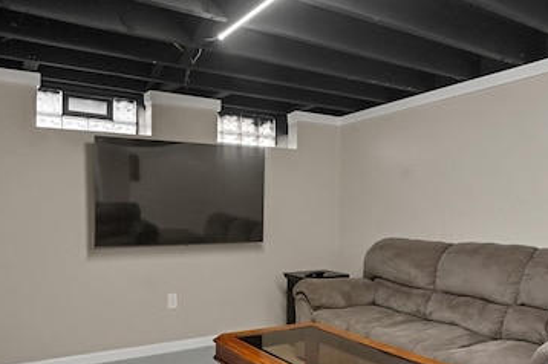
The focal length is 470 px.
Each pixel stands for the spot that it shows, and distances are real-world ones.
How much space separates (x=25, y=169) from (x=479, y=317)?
11.1 feet

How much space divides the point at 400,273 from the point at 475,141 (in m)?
1.17

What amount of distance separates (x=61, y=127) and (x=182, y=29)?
5.09ft

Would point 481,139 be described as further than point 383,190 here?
No

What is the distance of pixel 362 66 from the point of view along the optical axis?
3505 millimetres

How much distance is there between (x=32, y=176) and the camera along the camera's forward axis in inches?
137

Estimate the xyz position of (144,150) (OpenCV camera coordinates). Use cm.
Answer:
(-105, -25, 381)

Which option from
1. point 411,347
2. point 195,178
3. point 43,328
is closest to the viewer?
point 411,347

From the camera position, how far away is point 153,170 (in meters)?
3.85

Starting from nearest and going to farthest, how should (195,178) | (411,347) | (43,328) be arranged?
(411,347), (43,328), (195,178)

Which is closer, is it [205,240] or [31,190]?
[31,190]

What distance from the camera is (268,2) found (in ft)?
7.49

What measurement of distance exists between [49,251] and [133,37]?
1.72 m

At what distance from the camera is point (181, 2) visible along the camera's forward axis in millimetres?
2414

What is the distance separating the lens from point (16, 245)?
11.1 ft

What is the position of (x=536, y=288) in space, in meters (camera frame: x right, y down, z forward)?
(1.60, 0.65, 2.86)

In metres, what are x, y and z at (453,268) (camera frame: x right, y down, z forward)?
(1.29, 0.63, 3.37)

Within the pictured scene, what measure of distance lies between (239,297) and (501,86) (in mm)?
2771

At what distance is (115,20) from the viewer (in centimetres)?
262

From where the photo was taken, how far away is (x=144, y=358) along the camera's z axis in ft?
12.2

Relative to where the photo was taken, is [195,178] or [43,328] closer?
[43,328]

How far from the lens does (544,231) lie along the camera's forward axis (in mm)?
3194

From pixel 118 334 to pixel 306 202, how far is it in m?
2.19
